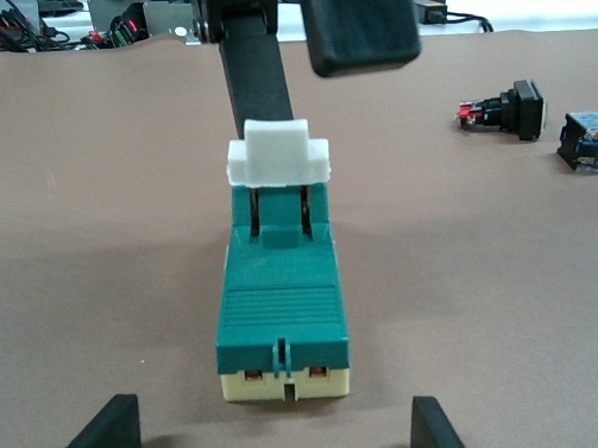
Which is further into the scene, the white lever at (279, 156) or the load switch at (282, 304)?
the white lever

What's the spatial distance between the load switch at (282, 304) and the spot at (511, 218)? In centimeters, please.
16.3 centimeters

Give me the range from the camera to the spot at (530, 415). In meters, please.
0.149 meters

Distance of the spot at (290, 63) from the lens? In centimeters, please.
57.3 centimeters

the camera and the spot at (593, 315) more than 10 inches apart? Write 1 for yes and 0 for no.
0

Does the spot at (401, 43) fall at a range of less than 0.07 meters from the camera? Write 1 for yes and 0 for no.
0

